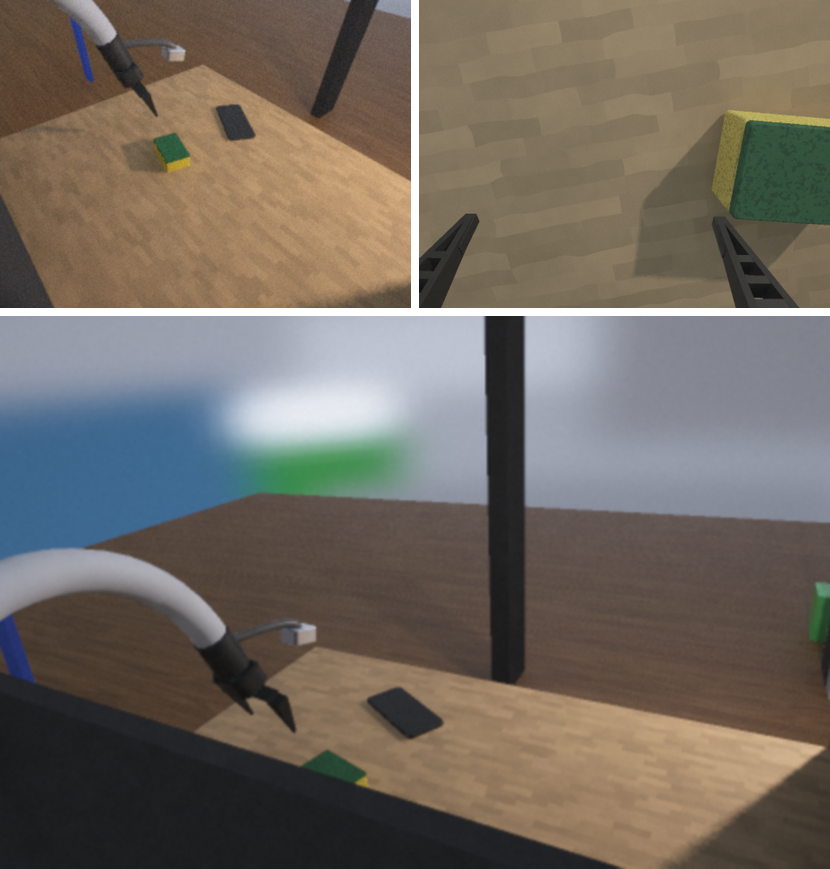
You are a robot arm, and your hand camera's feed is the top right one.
(1) Let me know the depth of the sponge near (777, 168). Tell me briefly.
Solution: The sponge near (777, 168) appears at a camera distance of 153 mm.
(2) Is the sponge near (777, 168) sitting left or right of the fingertips? Tell me briefly.
Solution: In the photo, the sponge near (777, 168) is found to the right of the gripper.
